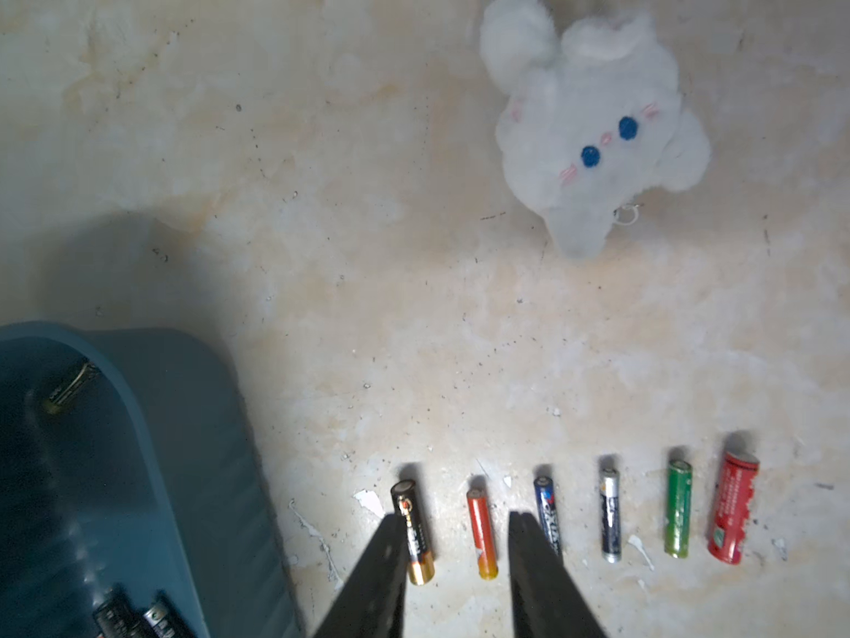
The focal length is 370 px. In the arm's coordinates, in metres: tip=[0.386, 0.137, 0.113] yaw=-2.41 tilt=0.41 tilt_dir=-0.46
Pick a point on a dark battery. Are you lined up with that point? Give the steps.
Dark battery: at (542, 486)
Where the gripper would land: (480, 413)
Error right in the image ≈ 0.031 m
Error up in the image ≈ -0.030 m
Image right, in the arm's axes = (cos(yaw), sin(yaw)) = (cos(-2.41), sin(-2.41)) = (-0.744, -0.668)
Image up, in the arm's axes = (-sin(yaw), cos(yaw)) = (0.668, -0.744)
Move = error right × image right + error up × image up = 0.031 × (-0.744, -0.668) + (-0.030) × (0.668, -0.744) = (-0.043, 0.002) m
New position = tip + move = (0.386, 0.137) + (-0.043, 0.002) = (0.343, 0.139) m
Length of the move = √((-0.043)² + 0.002²) = 0.043 m
Lined up (within 0.02 m)? 0.043 ≥ 0.02, so no
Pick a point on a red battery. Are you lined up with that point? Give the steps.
Red battery: at (740, 465)
Where the gripper would land: (480, 413)
Error right in the image ≈ 0.118 m
Error up in the image ≈ -0.013 m
Image right, in the arm's axes = (cos(yaw), sin(yaw)) = (cos(-2.41), sin(-2.41)) = (-0.744, -0.668)
Image up, in the arm's axes = (-sin(yaw), cos(yaw)) = (0.668, -0.744)
Move = error right × image right + error up × image up = 0.118 × (-0.744, -0.668) + (-0.013) × (0.668, -0.744) = (-0.096, -0.069) m
New position = tip + move = (0.386, 0.137) + (-0.096, -0.069) = (0.290, 0.068) m
Length of the move = √((-0.096)² + (-0.069)²) = 0.118 m
Lined up (within 0.02 m)? 0.118 ≥ 0.02, so no
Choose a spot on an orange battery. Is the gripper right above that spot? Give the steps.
Orange battery: at (476, 497)
Where the gripper would land: (480, 413)
Error right in the image ≈ -0.001 m
Error up in the image ≈ -0.039 m
Image right, in the arm's axes = (cos(yaw), sin(yaw)) = (cos(-2.41), sin(-2.41)) = (-0.744, -0.668)
Image up, in the arm's axes = (-sin(yaw), cos(yaw)) = (0.668, -0.744)
Move = error right × image right + error up × image up = -0.001 × (-0.744, -0.668) + (-0.039) × (0.668, -0.744) = (-0.025, 0.030) m
New position = tip + move = (0.386, 0.137) + (-0.025, 0.030) = (0.361, 0.167) m
Length of the move = √((-0.025)² + 0.030²) = 0.039 m
Lined up (within 0.02 m)? 0.039 ≥ 0.02, so no
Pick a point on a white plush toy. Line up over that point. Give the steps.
White plush toy: at (601, 134)
Where the gripper would land: (480, 413)
Error right in the image ≈ 0.044 m
Error up in the image ≈ 0.112 m
Image right, in the arm's axes = (cos(yaw), sin(yaw)) = (cos(-2.41), sin(-2.41)) = (-0.744, -0.668)
Image up, in the arm's axes = (-sin(yaw), cos(yaw)) = (0.668, -0.744)
Move = error right × image right + error up × image up = 0.044 × (-0.744, -0.668) + 0.112 × (0.668, -0.744) = (0.042, -0.113) m
New position = tip + move = (0.386, 0.137) + (0.042, -0.113) = (0.428, 0.024) m
Length of the move = √(0.042² + (-0.113)²) = 0.121 m
Lined up before moving (within 0.02 m)? 0.121 ≥ 0.02, so no
